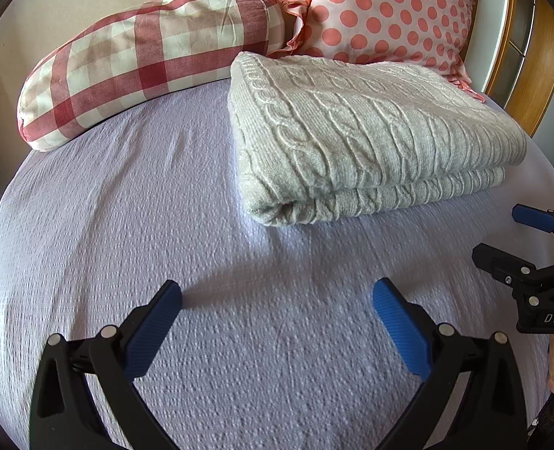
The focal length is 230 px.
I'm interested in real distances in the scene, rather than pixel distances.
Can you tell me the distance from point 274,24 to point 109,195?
10.64 inches

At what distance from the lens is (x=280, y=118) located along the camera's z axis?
10.3cm

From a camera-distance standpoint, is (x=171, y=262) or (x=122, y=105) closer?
(x=171, y=262)

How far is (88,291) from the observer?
0.331 ft

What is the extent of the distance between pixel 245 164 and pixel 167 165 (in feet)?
0.288

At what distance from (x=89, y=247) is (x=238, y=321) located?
0.113 m

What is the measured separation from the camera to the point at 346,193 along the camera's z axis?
0.117 m

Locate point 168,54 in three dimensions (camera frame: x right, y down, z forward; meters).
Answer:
(-0.126, -0.195, 0.189)

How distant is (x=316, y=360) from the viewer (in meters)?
0.090

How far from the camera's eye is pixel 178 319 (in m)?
0.099

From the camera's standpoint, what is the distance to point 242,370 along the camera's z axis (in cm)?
8.7

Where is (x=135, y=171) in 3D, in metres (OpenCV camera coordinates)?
(-0.114, -0.042, 0.157)

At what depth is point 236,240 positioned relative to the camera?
124mm

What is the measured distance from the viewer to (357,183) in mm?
106

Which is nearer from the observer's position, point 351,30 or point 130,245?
point 130,245

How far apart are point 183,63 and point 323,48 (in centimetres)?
19.1

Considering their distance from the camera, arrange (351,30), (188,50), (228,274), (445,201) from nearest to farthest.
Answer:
(228,274) → (445,201) → (188,50) → (351,30)

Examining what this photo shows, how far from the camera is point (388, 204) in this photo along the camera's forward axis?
4.93 inches

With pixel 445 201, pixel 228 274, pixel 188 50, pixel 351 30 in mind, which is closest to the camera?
pixel 228 274

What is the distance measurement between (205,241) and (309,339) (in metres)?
0.075

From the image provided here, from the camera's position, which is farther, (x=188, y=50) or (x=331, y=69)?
(x=188, y=50)

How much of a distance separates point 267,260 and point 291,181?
0.043 metres

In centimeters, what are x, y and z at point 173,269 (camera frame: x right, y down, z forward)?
(-5.6, 2.4, 11.4)
